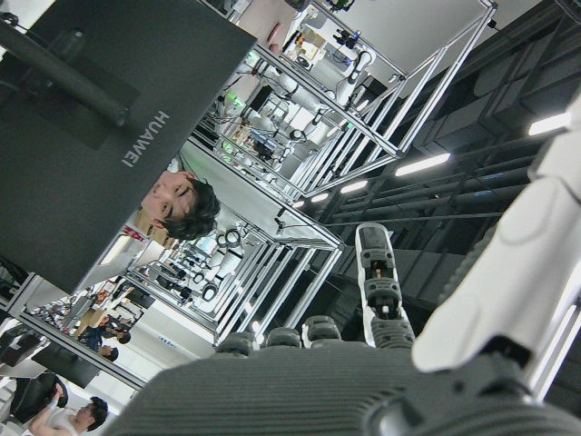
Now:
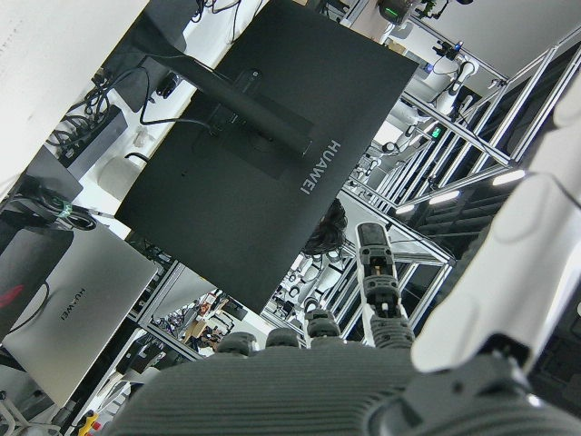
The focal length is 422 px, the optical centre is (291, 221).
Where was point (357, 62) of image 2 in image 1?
[192, 31]
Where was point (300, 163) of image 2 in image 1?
[122, 134]
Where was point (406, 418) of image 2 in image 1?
on the gripper
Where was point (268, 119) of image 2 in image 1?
[75, 82]
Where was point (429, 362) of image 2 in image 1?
on the gripper
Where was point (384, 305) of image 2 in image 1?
on the gripper
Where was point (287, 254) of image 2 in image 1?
[104, 230]
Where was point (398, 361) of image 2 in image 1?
on the gripper
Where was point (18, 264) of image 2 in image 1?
out of view
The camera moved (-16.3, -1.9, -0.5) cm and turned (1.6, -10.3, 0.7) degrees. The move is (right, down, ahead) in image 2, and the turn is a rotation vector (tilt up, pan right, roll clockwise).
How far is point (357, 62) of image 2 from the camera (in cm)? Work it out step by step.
Same point in image 1: (192, 31)
Lens distortion: small
With the camera's turn undone = (192, 31) rotated by (-1.6, 10.3, -0.7) degrees = (268, 50)
Disparity in x = 268 - 357 = -89 px
Pixels from centre = 268 - 291 = -23 px
Depth = (focal length * move right - pixels from centre * move ahead) / disparity = (422 * (-16.3) - (-23) * (-0.5)) / (-89) = (-6878.6 - 11.5) / (-89) = -6890.1 / (-89) = 77.4 cm
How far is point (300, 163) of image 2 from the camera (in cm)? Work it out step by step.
Same point in image 1: (122, 134)
Lens distortion: small
With the camera's turn undone = (122, 134) rotated by (-1.6, 10.3, -0.7) degrees = (205, 152)
Disparity in x = 205 - 300 = -95 px
Pixels from centre = 205 - 291 = -86 px
Depth = (focal length * move right - pixels from centre * move ahead) / disparity = (422 * (-16.3) - (-86) * (-0.5)) / (-95) = (-6878.6 - 43) / (-95) = -6921.6 / (-95) = 72.9 cm
